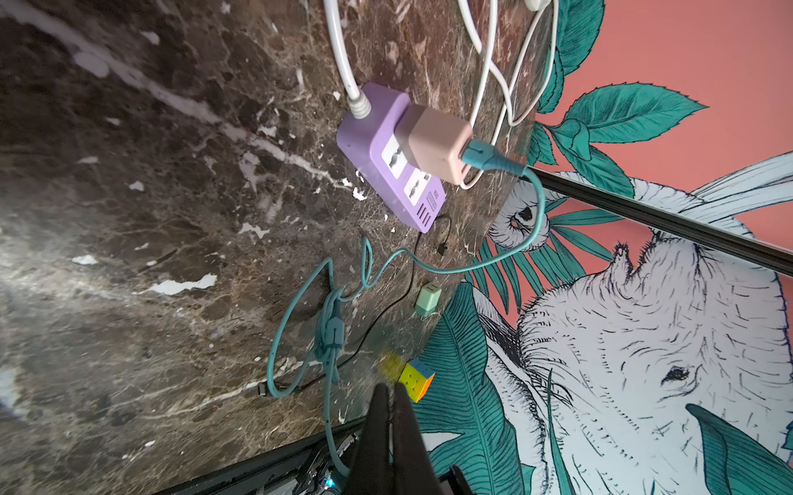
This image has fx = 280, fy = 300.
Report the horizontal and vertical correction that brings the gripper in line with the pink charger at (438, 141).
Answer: 1.2 inches to the right; 2.4 inches up
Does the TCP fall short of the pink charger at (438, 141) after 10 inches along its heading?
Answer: no
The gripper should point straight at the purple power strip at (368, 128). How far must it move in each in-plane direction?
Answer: 0.5 inches to the left; 2.7 inches up
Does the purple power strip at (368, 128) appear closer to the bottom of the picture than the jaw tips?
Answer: no
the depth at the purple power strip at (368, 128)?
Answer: 7.0 inches
